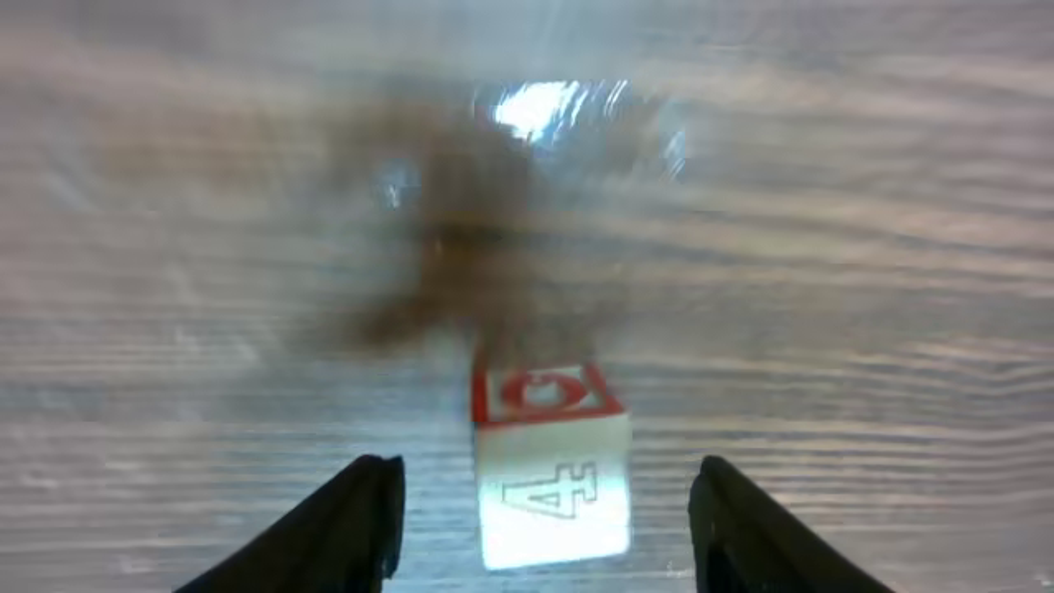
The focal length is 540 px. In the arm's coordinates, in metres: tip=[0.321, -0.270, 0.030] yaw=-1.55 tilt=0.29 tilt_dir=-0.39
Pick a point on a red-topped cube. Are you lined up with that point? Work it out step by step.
Red-topped cube: at (554, 432)
Spot straight below the gripper: (522, 479)
Error right in the picture ≈ 0.005 m
Error up in the picture ≈ 0.009 m
Picture right, in the arm's axes = (cos(yaw), sin(yaw)) = (cos(-1.55), sin(-1.55)) = (0.021, -1.000)
Picture up, in the arm's axes = (-sin(yaw), cos(yaw)) = (1.000, 0.021)
Move = error right × picture right + error up × picture up = 0.005 × (0.021, -1.000) + 0.009 × (1.000, 0.021) = (0.009, -0.005) m
Target = tip + move = (0.321, -0.270) + (0.009, -0.005) = (0.330, -0.275) m
Length of the move = √(0.009² + (-0.005)²) = 0.010 m
Lined up (within 0.02 m)? 0.010 < 0.02, so yes
